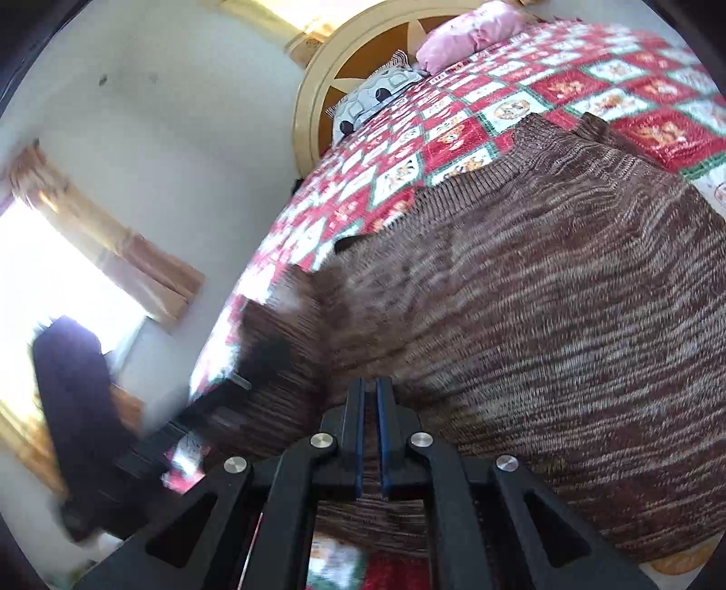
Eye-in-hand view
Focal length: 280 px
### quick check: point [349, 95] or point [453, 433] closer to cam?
point [453, 433]

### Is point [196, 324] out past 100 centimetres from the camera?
Yes

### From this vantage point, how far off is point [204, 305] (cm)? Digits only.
145.6

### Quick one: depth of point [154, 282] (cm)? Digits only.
117.1

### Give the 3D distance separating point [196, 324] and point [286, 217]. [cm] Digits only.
94.9

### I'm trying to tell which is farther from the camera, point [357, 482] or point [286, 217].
point [286, 217]

